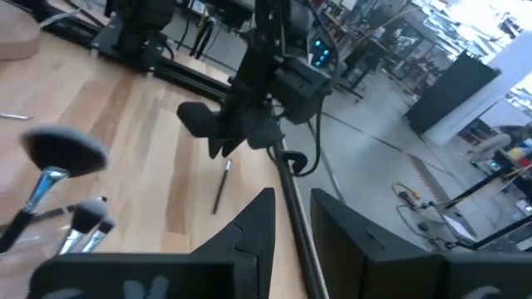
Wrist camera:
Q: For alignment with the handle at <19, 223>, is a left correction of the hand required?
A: yes
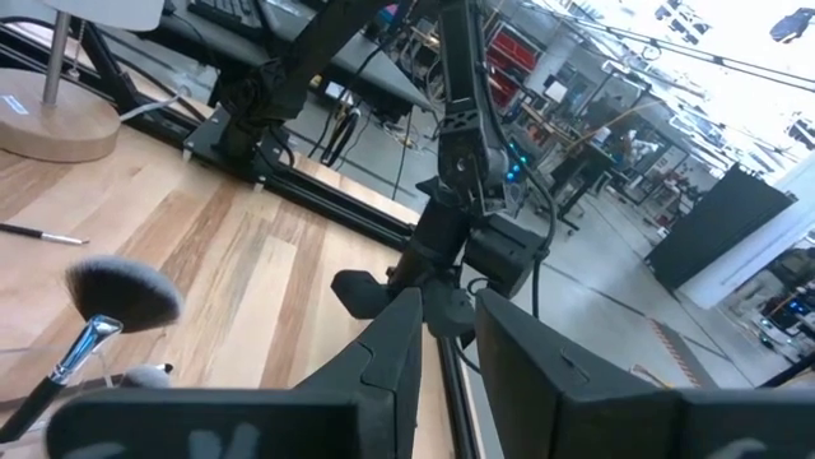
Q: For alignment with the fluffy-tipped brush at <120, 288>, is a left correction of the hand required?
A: yes
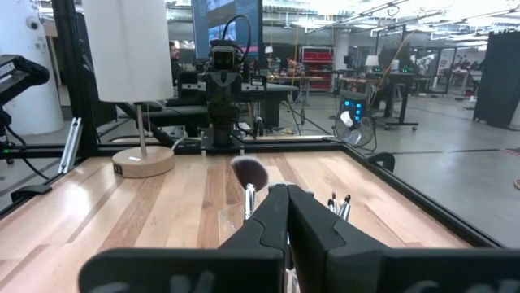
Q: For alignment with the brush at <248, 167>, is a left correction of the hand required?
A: yes
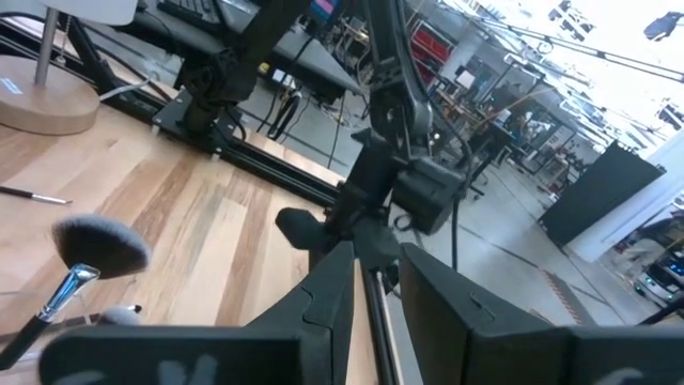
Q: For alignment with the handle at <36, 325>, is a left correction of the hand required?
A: yes
